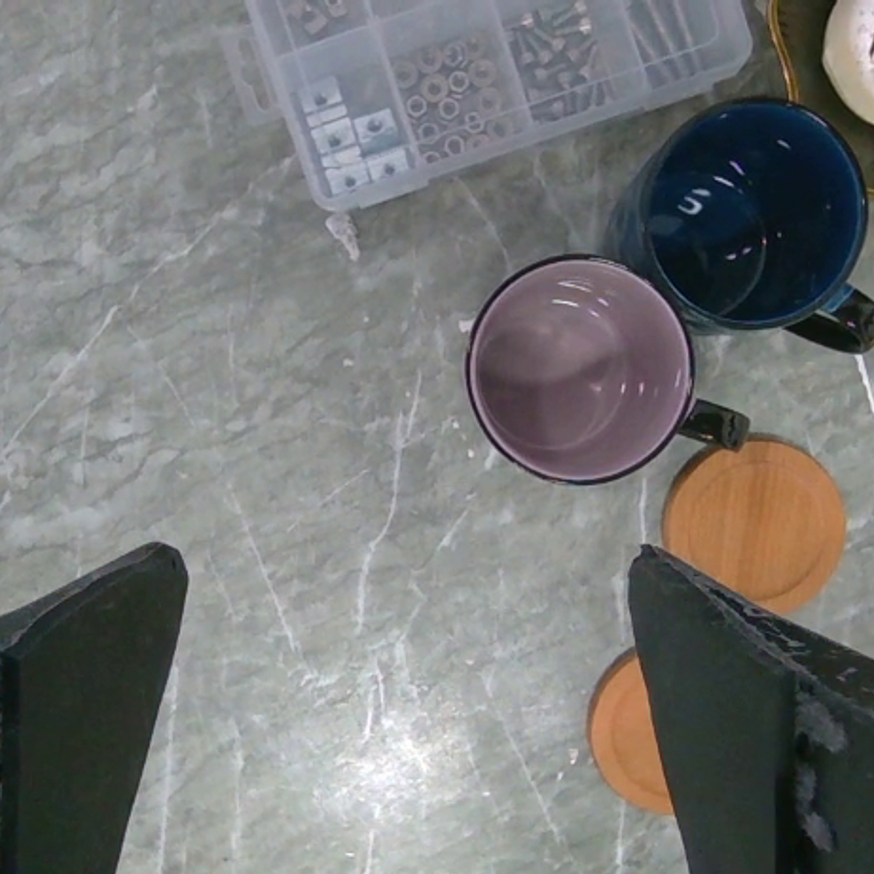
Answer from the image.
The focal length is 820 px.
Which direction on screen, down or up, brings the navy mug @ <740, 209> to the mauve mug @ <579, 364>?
down

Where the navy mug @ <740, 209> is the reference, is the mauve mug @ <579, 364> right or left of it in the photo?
left

